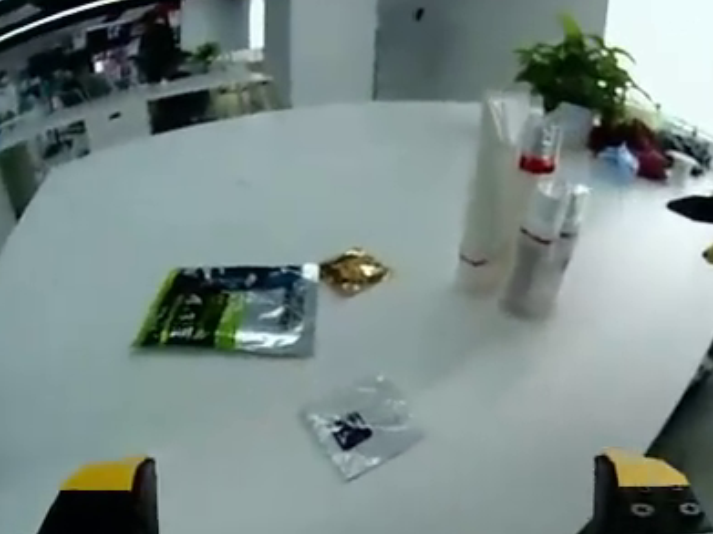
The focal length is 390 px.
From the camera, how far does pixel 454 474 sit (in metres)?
0.206

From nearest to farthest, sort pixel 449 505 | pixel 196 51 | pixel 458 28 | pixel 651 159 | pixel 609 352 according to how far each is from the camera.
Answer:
pixel 449 505 < pixel 609 352 < pixel 651 159 < pixel 458 28 < pixel 196 51

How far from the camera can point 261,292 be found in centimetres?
35.1

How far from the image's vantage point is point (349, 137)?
0.820 meters

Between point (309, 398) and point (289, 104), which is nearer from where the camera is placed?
point (309, 398)

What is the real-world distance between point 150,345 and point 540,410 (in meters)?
0.314

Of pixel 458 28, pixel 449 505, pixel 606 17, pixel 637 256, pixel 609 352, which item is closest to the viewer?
pixel 449 505

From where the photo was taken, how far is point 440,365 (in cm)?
28.2

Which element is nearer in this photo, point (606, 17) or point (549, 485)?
point (549, 485)

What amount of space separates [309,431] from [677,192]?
1.095m

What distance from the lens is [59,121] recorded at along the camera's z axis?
176.3 cm

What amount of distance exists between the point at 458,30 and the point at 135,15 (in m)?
3.616

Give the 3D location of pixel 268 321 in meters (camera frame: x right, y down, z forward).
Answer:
(-0.074, 0.046, 0.319)

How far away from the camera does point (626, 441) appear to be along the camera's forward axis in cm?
21.2

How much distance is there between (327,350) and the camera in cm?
29.4

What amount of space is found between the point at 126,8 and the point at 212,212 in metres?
5.011

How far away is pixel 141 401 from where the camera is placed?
9.47 inches

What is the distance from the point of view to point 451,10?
2.500m

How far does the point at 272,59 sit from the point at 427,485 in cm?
301.8

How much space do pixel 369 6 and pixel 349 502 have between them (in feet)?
10.064

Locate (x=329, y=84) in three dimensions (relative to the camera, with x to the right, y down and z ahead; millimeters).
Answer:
(-206, -1366, 2657)

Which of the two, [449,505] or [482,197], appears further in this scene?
[482,197]

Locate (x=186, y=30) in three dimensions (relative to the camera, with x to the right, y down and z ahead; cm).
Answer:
(-224.1, -319.3, 406.5)
